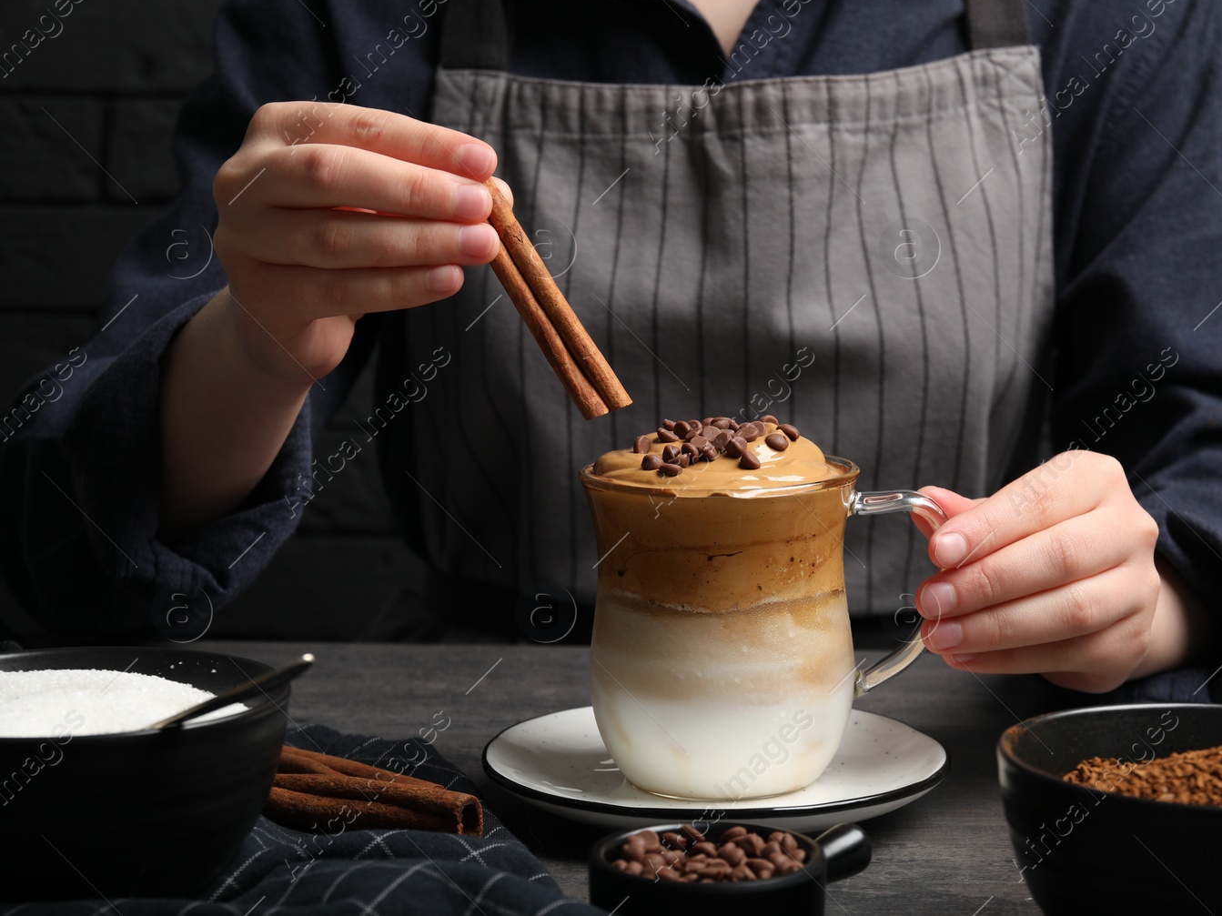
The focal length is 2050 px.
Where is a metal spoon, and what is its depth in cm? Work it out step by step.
Position in the image: (239, 692)
Edge pixels: (149, 730), (312, 660)
Size in the image = sqrt((312 - 149)^2 + (730 - 660)^2) = 177 px
Physical size ≈ 4.8 cm
Depth = focal length * physical size / size in the image = 2050 * 4.8 / 177 = 55.6 cm
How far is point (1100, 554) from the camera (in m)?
0.683
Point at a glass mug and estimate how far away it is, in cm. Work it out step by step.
Position in the image: (730, 631)
Edge pixels: (683, 797), (771, 488)
Size in the image = sqrt((771 - 683)^2 + (797 - 488)^2) = 321 px
Physical size ≈ 10.2 cm
Depth = focal length * physical size / size in the image = 2050 * 10.2 / 321 = 65.1 cm
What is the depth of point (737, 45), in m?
0.920
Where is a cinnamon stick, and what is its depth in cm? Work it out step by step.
Position in the image: (555, 301)
Edge pixels: (485, 185), (619, 406)
Size in the image = sqrt((619 - 485)^2 + (406 - 185)^2) = 258 px
Physical size ≈ 8.9 cm
Depth = focal length * physical size / size in the image = 2050 * 8.9 / 258 = 70.7 cm
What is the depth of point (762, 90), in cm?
90.9
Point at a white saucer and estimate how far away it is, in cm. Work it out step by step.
Position in the image: (616, 803)
Edge pixels: (485, 772), (944, 777)
Size in the image = sqrt((944 - 485)^2 + (777 - 772)^2) = 459 px
Physical size ≈ 14.7 cm
Depth = focal length * physical size / size in the image = 2050 * 14.7 / 459 = 65.7 cm
